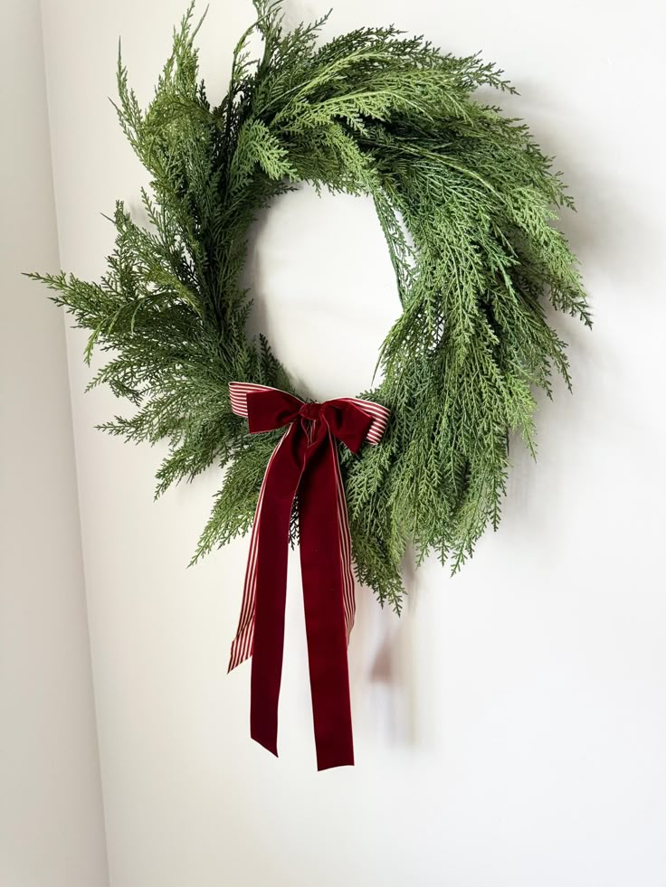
Is the ribbon tail located at 326,605's width bigger than 26 millimeters? True or false?
=> True
How wide does the bow loop located at 271,410 measure in mm? A rough figure will do.
=> 44
Longest visible extent of the red ribbon located at 318,559 in mm? A rough figure will do.
=> 382
what length is the red and white striped ribbon located at 342,517
Report lengths in mm. A rough figure will do.
=> 308
distance from camera to the ribbon tail located at 326,605 in mm? A rough figure will do.
=> 1135
